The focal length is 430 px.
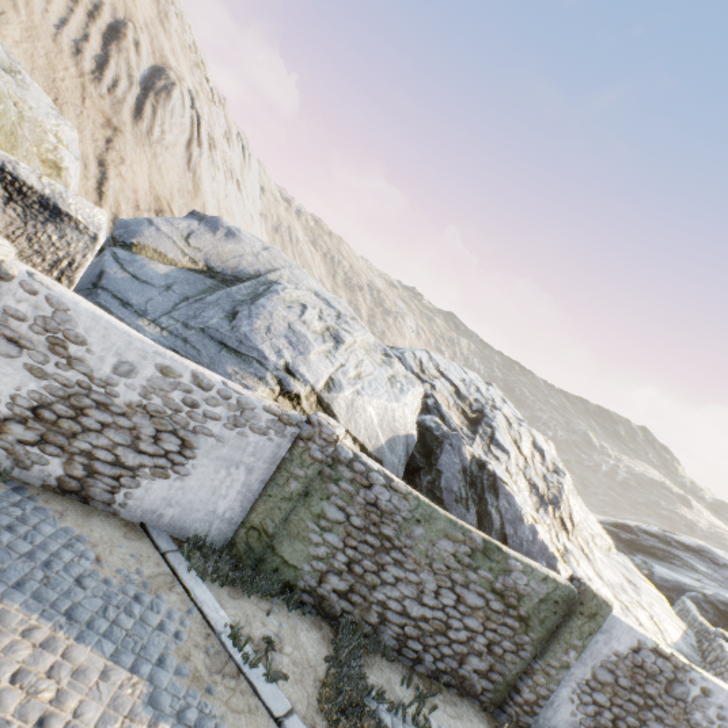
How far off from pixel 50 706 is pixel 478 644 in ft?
23.4

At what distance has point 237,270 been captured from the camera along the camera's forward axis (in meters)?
12.6

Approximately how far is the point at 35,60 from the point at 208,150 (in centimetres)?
1296

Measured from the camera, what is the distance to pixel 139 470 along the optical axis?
7.39 meters

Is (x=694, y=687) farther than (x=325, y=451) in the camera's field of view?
Yes

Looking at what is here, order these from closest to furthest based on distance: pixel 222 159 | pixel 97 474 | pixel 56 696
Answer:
pixel 56 696, pixel 97 474, pixel 222 159

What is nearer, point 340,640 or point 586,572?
point 340,640

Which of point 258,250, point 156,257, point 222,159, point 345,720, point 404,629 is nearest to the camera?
point 345,720

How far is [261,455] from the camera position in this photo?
7913mm

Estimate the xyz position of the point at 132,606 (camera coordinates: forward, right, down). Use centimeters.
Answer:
(598, -324, 340)

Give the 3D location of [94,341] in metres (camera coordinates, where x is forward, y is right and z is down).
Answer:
(6.79, -4.24, -0.34)

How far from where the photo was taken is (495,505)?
1109 centimetres

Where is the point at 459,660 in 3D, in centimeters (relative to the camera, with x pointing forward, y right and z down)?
(848, 189, 587)

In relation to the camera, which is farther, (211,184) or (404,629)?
(211,184)

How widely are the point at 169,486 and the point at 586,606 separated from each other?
8165mm

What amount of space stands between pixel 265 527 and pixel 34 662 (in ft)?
12.4

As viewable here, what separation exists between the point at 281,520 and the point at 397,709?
3.60 meters

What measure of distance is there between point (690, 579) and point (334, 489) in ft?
80.3

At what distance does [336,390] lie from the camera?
384 inches

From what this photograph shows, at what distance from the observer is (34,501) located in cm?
666

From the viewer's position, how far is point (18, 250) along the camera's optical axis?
290 inches

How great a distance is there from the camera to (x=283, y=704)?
590cm

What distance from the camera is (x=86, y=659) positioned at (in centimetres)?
496
